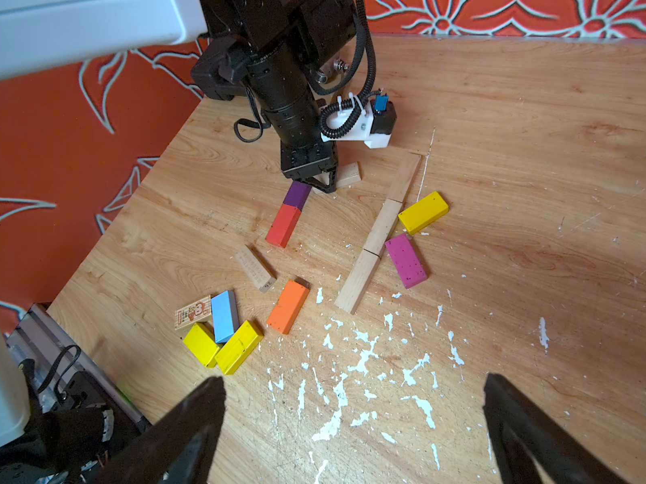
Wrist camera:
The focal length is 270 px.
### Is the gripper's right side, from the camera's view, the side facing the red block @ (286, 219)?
No

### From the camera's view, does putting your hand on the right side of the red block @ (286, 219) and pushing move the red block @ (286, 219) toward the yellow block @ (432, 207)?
No

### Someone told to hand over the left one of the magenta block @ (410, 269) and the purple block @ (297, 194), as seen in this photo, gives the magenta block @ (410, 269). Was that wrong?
Yes

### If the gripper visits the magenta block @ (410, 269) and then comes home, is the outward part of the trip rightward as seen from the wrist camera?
Yes

